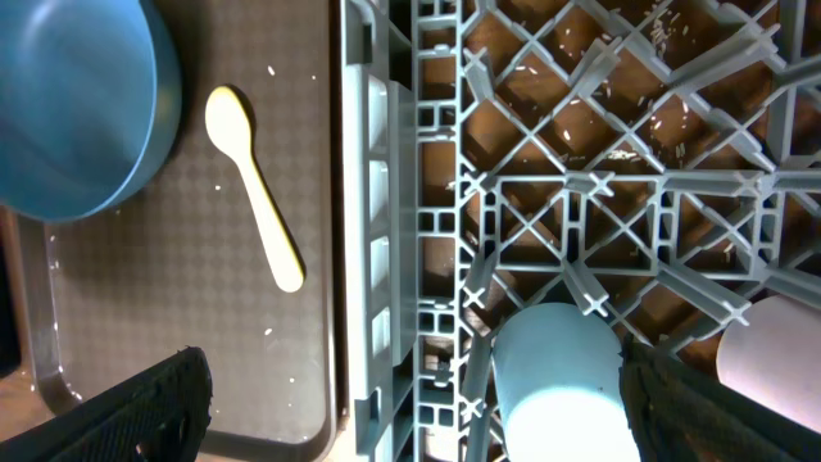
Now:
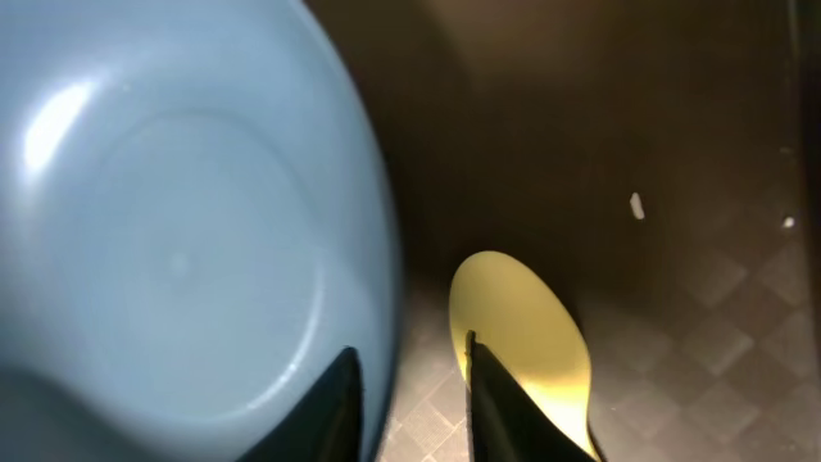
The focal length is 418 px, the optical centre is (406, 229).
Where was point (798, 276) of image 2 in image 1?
[317, 97]
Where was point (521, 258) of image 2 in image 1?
[234, 90]
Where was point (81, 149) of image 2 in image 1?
[46, 31]
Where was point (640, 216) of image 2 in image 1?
[273, 74]
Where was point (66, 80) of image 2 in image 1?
out of view
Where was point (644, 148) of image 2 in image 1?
[275, 47]
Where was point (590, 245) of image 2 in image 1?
[257, 85]
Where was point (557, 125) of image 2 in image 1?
[247, 36]
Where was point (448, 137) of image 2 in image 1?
[210, 38]
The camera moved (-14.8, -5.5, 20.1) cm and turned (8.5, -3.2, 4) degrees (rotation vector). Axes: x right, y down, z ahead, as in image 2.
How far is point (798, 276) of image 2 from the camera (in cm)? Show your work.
In image 1: (317, 97)
Lens distortion: small
Without the rotation = (317, 97) rotated by (-8.5, 3.2, -4) degrees = (337, 169)
Shift in x = 337 - 798 = -461 px
Pixels from centre = 337 - 406 = -69 px
Depth = (focal length · move right - pixels from centre · move ahead) / shift = (418 · (-14.8) - (-69) · 20.1) / (-461) = (-6186.4 - (-1386.9)) / (-461) = -4799.5 / (-461) = 10.4 cm
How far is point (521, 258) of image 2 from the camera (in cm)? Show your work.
In image 1: (234, 90)
Lens distortion: small
Without the rotation = (234, 90) rotated by (-8.5, 3.2, -4) degrees = (259, 169)
Shift in x = 259 - 521 = -262 px
Pixels from centre = 259 - 406 = -147 px
Depth = (focal length · move right - pixels from centre · move ahead) / shift = (418 · (-14.8) - (-147) · 20.1) / (-262) = (-6186.4 - (-2954.7)) / (-262) = -3231.7 / (-262) = 12.3 cm
